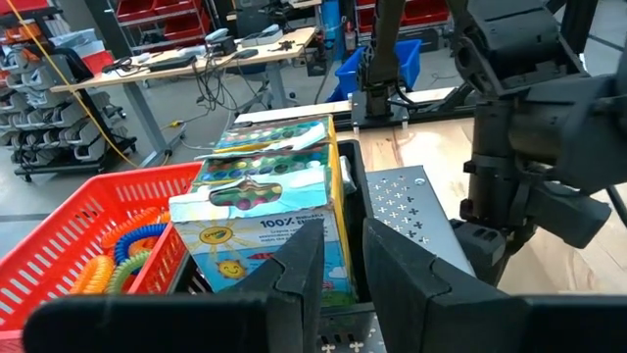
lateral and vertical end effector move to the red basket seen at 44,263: 204 mm left / 77 mm down
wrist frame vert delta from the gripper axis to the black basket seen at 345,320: 55 mm down
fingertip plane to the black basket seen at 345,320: 18 mm
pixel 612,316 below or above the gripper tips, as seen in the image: below
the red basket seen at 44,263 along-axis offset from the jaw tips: 93 mm
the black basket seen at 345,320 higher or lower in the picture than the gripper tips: lower
